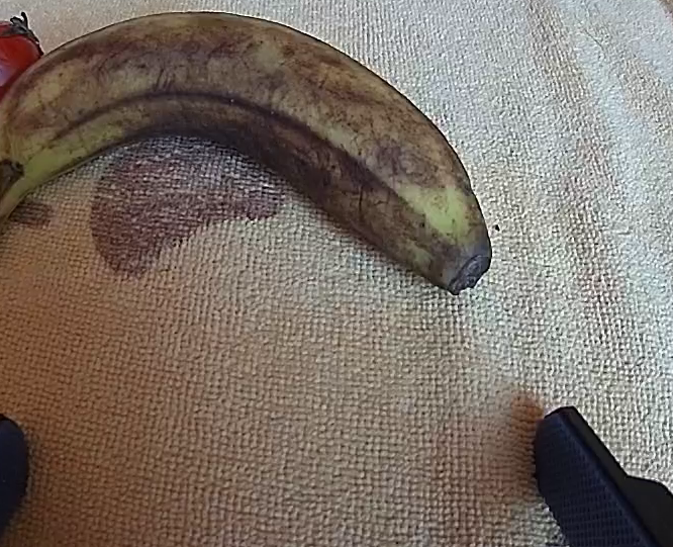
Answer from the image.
**Question:** Which of the point at <627, 32> and the point at <478, 365> is the camera farther from? Answer in a sentence.
**Answer:** Between the point at <627, 32> and the point at <478, 365>, the object deeper in the scene is the point at <627, 32>.

**Question:** Which of the point at <156, 143> and the point at <525, 340> is the camera farther from? Answer in a sentence.
**Answer:** Between the point at <156, 143> and the point at <525, 340>, the object deeper in the scene is the point at <156, 143>.

**Question:** Which of the point at <115, 365> and the point at <517, 237> is the camera farther from? Answer in a sentence.
**Answer:** Between the point at <115, 365> and the point at <517, 237>, the object deeper in the scene is the point at <517, 237>.

